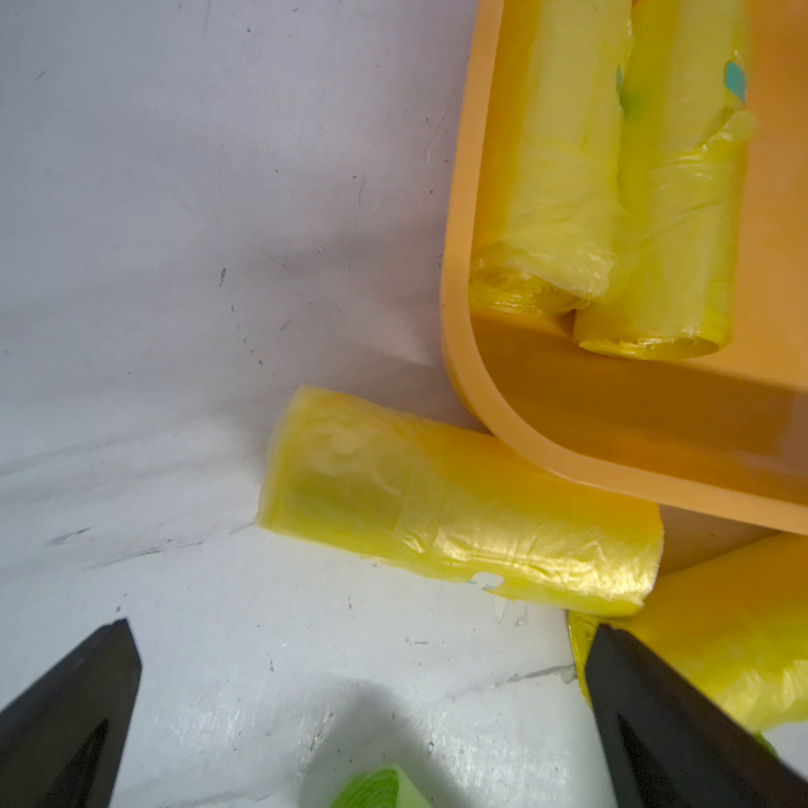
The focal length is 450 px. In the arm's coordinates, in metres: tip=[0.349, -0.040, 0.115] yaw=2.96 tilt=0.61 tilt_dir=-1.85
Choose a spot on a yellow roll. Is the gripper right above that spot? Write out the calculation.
Yellow roll: pixel (414, 492)
Going straight down, the gripper lands at: (366, 561)
Gap right in the image ≈ 0.014 m
Gap up in the image ≈ 0.029 m
Image right, in the arm's axes = (cos(yaw), sin(yaw)) = (cos(2.96), sin(2.96)) = (-0.984, 0.181)
Image up, in the arm's axes = (-sin(yaw), cos(yaw)) = (-0.181, -0.984)
Move = gap right × image right + gap up × image up = 0.014 × (-0.984, 0.181) + 0.029 × (-0.181, -0.984) = (-0.019, -0.026) m
New position = tip + move = (0.349, -0.040) + (-0.019, -0.026) = (0.330, -0.066) m
Distance to move = √((-0.019)² + (-0.026)²) = 0.032 m
Lined up (within 0.02 m)? 0.032 ≥ 0.02, so no
